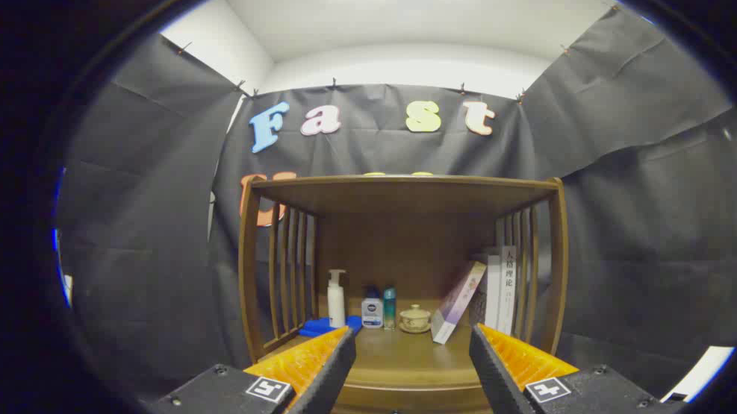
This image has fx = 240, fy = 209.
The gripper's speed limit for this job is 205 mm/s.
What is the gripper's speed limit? The speed limit is 205 mm/s.
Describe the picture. A gripper with orange pads faces a wooden shelf holding a pump bottle, small containers, a lidded pot and books, with black sheeting and colorful letters behind it.
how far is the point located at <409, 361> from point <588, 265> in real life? 0.813 m
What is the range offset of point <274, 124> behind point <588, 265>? 0.730 m
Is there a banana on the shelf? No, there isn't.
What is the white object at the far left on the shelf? It is a white pump bottle.
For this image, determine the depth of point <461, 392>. 0.249 m
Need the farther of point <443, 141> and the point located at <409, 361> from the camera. Point <443, 141>
